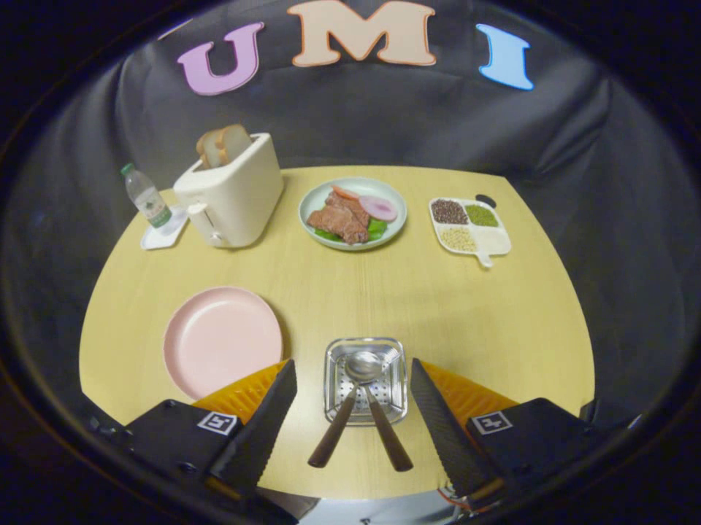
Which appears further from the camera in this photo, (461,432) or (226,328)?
(226,328)

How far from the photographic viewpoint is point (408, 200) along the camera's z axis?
514 mm

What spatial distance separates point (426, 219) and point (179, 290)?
52.1 centimetres

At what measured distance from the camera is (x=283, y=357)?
0.979ft

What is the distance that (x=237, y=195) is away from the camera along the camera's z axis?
334mm

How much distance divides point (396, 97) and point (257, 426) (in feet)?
2.311

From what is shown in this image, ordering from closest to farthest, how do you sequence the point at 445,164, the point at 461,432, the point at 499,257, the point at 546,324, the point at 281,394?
the point at 461,432, the point at 281,394, the point at 546,324, the point at 499,257, the point at 445,164

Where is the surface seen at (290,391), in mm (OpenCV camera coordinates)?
(-37, 87, 118)

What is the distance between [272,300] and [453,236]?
34.5cm

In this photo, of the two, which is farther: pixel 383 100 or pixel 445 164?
pixel 445 164

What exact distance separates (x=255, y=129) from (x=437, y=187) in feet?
1.792

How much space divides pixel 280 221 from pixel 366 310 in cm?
27.9

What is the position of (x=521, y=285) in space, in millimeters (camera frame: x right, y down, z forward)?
(321, 46, 364)

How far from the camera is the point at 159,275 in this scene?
0.388 metres

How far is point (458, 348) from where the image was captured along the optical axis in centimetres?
29.9

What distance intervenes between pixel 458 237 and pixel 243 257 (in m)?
0.404

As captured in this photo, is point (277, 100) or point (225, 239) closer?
point (225, 239)

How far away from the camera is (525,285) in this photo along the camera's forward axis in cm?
36.4

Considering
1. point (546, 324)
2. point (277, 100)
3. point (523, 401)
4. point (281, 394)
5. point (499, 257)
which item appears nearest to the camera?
point (281, 394)

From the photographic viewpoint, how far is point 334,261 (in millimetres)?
406

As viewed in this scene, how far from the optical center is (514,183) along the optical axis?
61.3cm

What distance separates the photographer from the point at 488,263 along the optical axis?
378 millimetres

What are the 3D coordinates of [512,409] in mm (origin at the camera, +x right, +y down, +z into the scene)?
(64, 66, 60)
